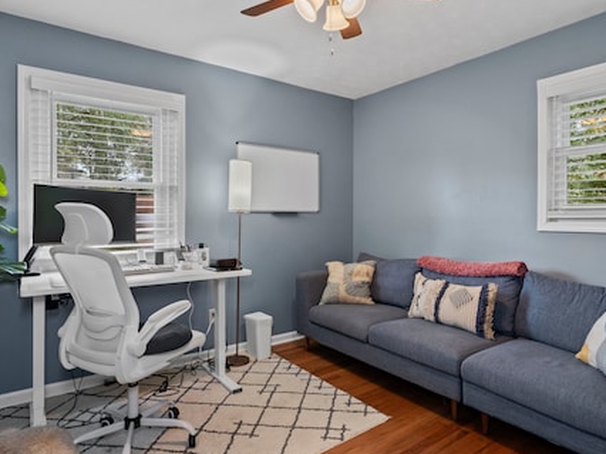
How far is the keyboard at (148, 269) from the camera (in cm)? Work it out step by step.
Opposite edges: (123, 271), (174, 266)
Actual size: about 36.6 cm
Apparent size = sqrt((174 - 123)^2 + (271 - 266)^2) = 51 px
Focal length: about 400 px
Depth = focal length * actual size / apparent size = 400 * 36.6 / 51 = 287.1 cm
